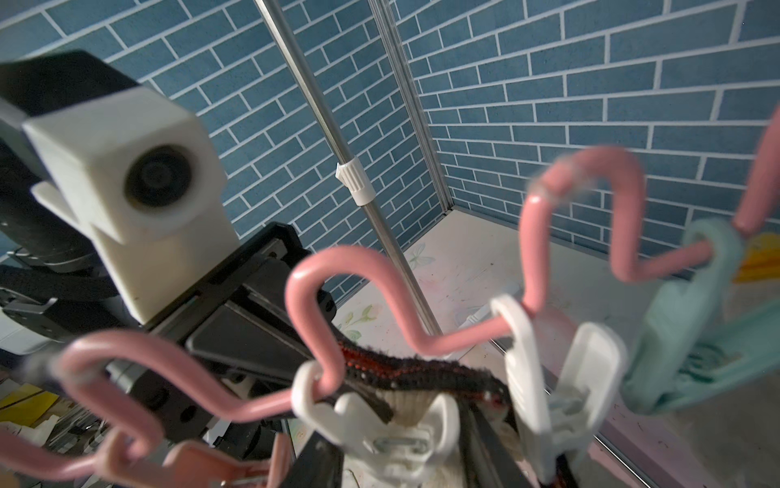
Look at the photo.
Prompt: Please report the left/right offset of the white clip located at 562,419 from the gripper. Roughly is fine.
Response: About 5 cm to the right, I think.

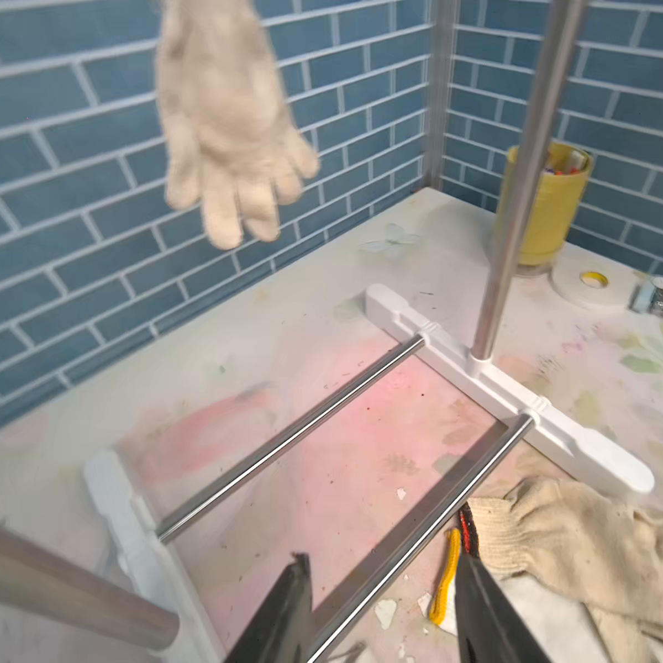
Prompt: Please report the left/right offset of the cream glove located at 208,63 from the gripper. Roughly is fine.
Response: About 8 cm to the left, I think.

